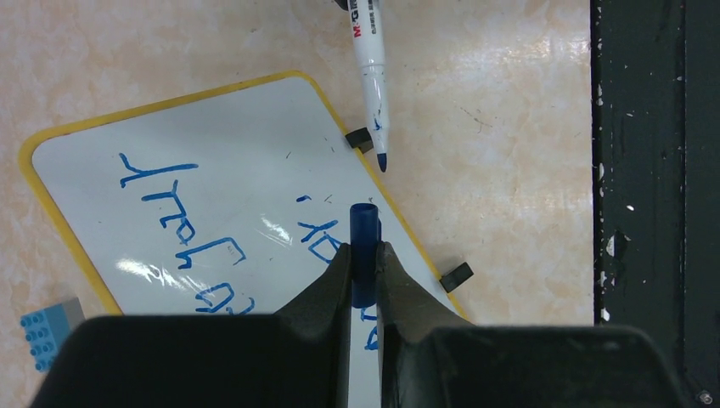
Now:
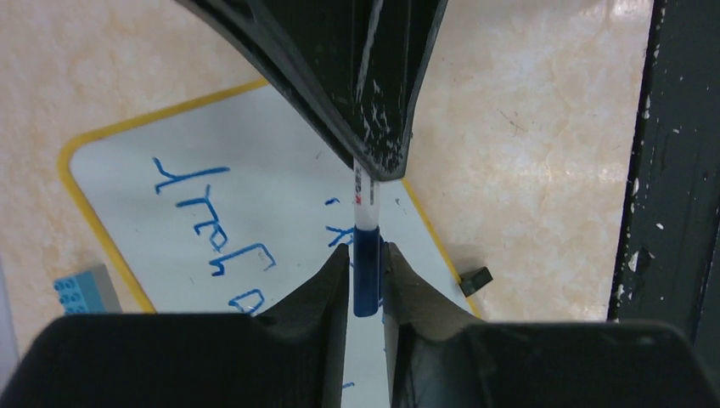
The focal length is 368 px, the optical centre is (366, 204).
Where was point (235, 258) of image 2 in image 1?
[203, 252]
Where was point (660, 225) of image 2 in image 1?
[630, 207]
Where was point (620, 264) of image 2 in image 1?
[598, 250]
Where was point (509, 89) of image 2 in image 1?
[470, 89]
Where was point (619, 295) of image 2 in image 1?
[602, 282]
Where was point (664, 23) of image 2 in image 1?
[602, 19]
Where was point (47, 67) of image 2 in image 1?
[27, 102]
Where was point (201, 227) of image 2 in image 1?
[168, 220]
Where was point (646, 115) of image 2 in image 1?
[600, 102]
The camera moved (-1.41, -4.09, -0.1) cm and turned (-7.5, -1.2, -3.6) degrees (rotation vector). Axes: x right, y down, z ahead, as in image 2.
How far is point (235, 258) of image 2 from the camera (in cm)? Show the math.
Match in image 1: (203, 252)
Lens distortion: small
Corrected for the turn = (203, 252) rotated by (7.5, 1.2, 3.6) degrees = (212, 193)
Parallax in y = 193 - 258 = -65 px
Pixels from centre = 193 - 204 = -11 px
Depth = (focal length · move down - pixels from centre · move ahead) / parallax = (368 · (-4.09) - (-11) · (-0.1)) / (-65) = (-1505.12 - 1.1) / (-65) = -1506.22 / (-65) = 23.2 cm
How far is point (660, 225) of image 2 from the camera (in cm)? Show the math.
Match in image 1: (630, 207)
Lens distortion: small
Corrected for the turn = (630, 207) rotated by (7.5, 1.2, 3.6) degrees = (644, 176)
Parallax in y = 176 - 225 = -49 px
Pixels from centre = 176 - 204 = -28 px
Depth = (focal length · move down - pixels from centre · move ahead) / parallax = (368 · (-4.09) - (-28) · (-0.1)) / (-49) = (-1505.12 - 2.8) / (-49) = -1507.92 / (-49) = 30.8 cm
